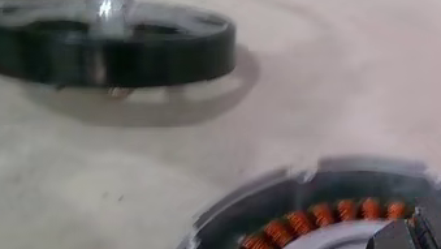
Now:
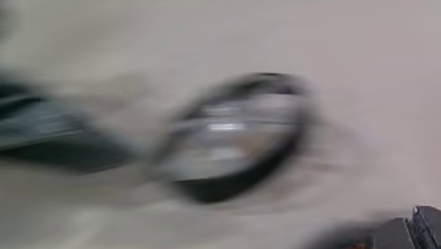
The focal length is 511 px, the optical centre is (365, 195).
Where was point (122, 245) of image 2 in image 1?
out of view
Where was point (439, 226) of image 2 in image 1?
on the gripper
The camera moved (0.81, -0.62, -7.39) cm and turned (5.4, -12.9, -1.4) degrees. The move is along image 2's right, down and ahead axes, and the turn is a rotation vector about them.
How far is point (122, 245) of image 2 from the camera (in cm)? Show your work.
Same point in image 1: out of view, so can't triangulate
Depth ~ 23.7 cm
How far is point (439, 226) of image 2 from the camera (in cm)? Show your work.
Same point in image 1: it moves with the camera, so can't triangulate
Depth ~ 8.4 cm
